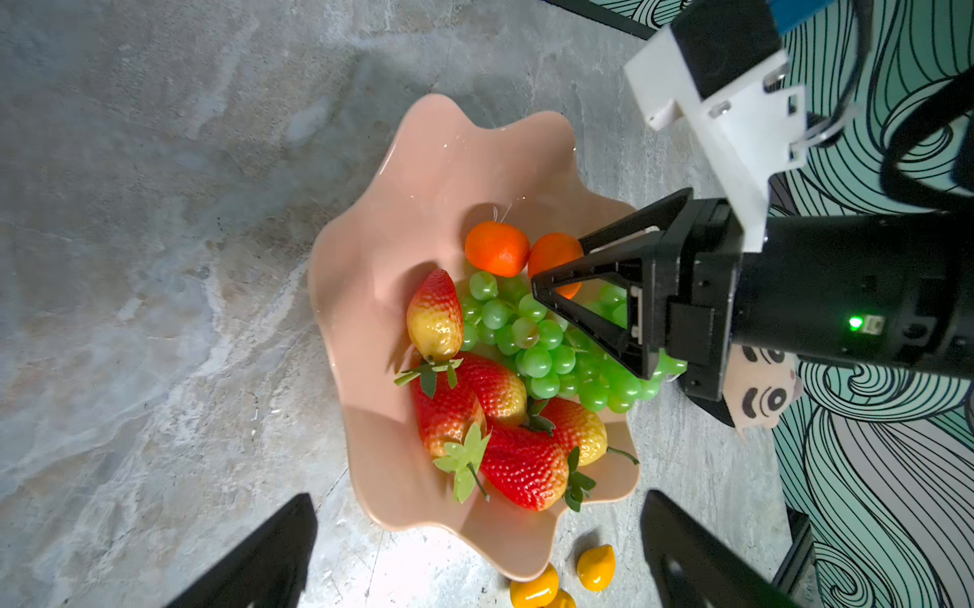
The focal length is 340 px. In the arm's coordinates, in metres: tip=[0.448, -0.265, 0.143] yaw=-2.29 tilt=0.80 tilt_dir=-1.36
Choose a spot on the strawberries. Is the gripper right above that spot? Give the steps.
Strawberries: pixel (517, 467)
Spot straight below the gripper: (385, 442)
Offset right in the picture ≈ 0.076 m
Offset up in the picture ≈ -0.020 m
Picture right, in the arm's axes = (cos(yaw), sin(yaw)) = (cos(-2.29), sin(-2.29)) = (-0.659, -0.752)
Picture up, in the arm's axes = (-sin(yaw), cos(yaw)) = (0.752, -0.659)
Move = offset right · picture right + offset up · picture up = 0.076 · (-0.659, -0.752) + (-0.020) · (0.752, -0.659) = (-0.065, -0.044) m
Target = tip + move = (0.448, -0.265) + (-0.065, -0.044) = (0.383, -0.309) m
Length of the move = √((-0.065)² + (-0.044)²) = 0.078 m
Lined up (within 0.02 m)? 0.078 ≥ 0.02, so no
